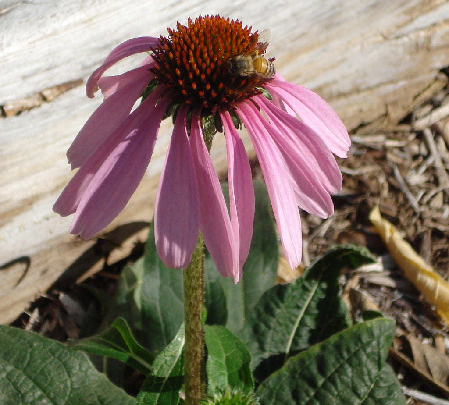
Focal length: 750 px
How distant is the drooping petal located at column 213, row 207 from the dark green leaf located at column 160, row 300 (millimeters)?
Approximately 80 millimeters

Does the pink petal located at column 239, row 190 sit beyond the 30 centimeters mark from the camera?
No

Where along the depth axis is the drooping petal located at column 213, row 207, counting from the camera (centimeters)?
Approximately 18.1 centimeters

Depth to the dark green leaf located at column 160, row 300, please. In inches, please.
Approximately 9.9 inches

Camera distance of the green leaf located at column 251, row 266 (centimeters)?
Approximately 26.7 centimeters

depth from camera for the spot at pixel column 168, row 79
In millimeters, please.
Approximately 197 millimeters

